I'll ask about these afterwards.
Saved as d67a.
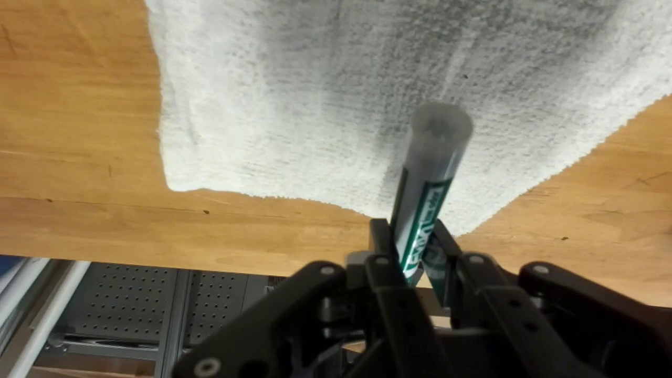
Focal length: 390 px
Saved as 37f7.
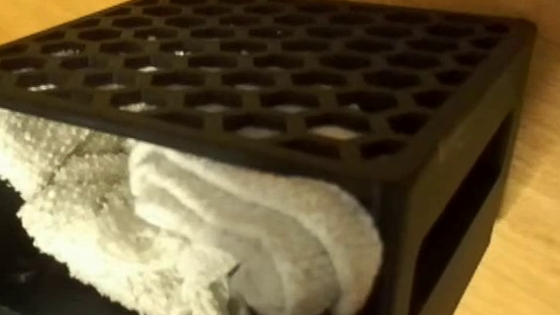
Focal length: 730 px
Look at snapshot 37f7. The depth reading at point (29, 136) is 19.3 centimeters.
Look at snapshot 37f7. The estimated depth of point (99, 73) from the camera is 19.9 centimeters.
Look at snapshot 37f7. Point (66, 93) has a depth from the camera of 18.7 centimeters.
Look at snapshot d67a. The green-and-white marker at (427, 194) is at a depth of 12.9 centimeters.
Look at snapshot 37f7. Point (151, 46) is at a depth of 22.2 centimeters.
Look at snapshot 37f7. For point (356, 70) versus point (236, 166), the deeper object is point (356, 70).
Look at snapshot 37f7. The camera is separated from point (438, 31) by 24.1 centimeters.
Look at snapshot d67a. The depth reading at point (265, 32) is 16.2 centimeters.
